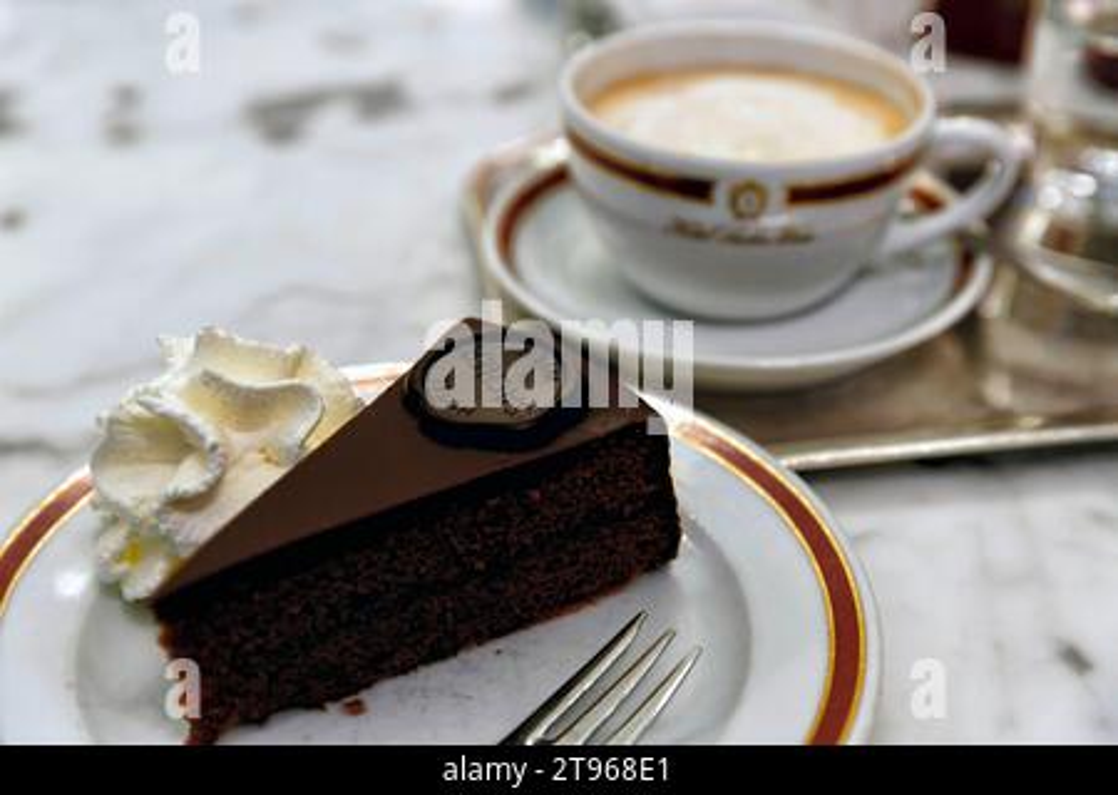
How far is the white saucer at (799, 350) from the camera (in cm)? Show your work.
Opposite edges: (484, 225), (967, 315)
Actual size ≈ 12.1 cm
Size in pixels = √((967 − 484)² + (315 − 225)²) = 491 px
Focal length ≈ 2130 px
Depth = focal length × actual size / size in pixels = 2130 × 12.1 / 491 = 52.5 cm
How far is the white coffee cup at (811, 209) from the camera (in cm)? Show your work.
Opposite edges: (567, 145), (1029, 148)
Actual size ≈ 10.9 cm
Size in pixels = √((1029 − 567)² + (148 − 145)²) = 462 px
Depth = focal length × actual size / size in pixels = 2130 × 10.9 / 462 = 50.3 cm
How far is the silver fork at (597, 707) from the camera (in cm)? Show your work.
Opposite edges: (504, 745), (645, 612)
Actual size ≈ 3.7 cm
Size in pixels = √((645 − 504)² + (745 − 612)²) = 194 px
Depth = focal length × actual size / size in pixels = 2130 × 3.7 / 194 = 40.6 cm
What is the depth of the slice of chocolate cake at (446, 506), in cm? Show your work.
Opposite edges: (154, 606), (653, 413)
Actual size ≈ 10.6 cm
Size in pixels = √((653 − 154)² + (606 − 413)²) = 535 px
Depth = focal length × actual size / size in pixels = 2130 × 10.6 / 535 = 42.2 cm
